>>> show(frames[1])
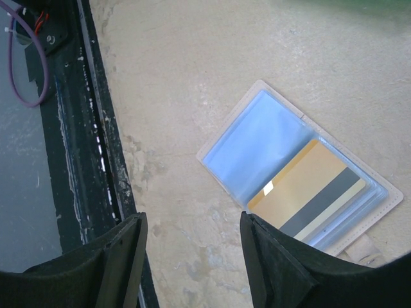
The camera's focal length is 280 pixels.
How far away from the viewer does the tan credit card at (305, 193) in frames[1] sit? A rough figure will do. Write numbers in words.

Twenty-three centimetres.

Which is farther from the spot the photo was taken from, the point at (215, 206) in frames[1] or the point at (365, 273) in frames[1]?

The point at (215, 206) in frames[1].

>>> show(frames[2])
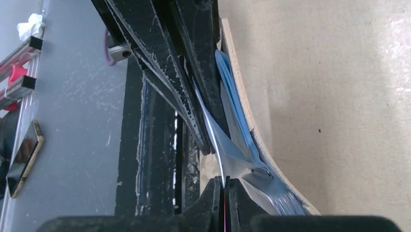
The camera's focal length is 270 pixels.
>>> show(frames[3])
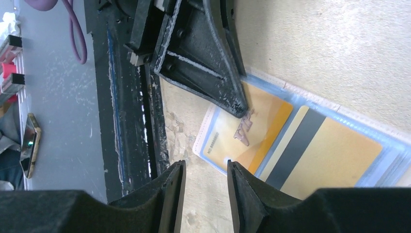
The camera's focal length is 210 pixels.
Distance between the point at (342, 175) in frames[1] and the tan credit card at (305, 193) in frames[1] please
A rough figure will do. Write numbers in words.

Three centimetres.

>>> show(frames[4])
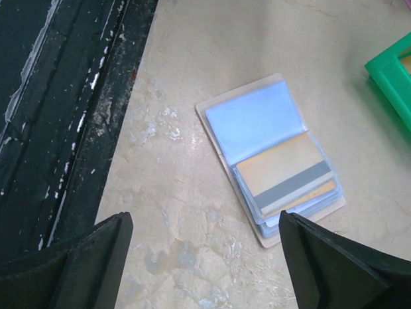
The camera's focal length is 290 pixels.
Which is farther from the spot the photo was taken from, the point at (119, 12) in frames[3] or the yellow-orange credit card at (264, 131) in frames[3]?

The point at (119, 12) in frames[3].

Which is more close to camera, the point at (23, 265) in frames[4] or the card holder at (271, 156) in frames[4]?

The point at (23, 265) in frames[4].

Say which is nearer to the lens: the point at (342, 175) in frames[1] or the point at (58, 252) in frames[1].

The point at (342, 175) in frames[1].

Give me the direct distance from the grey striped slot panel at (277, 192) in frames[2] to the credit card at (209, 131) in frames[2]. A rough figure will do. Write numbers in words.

Five centimetres.

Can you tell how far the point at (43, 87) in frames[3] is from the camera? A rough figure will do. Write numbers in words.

Fifty centimetres.

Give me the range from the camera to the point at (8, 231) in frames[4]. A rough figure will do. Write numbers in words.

Twenty-four centimetres.

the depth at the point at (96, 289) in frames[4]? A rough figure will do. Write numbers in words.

Ten centimetres.

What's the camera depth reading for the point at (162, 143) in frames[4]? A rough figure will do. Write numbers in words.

Twenty-nine centimetres.

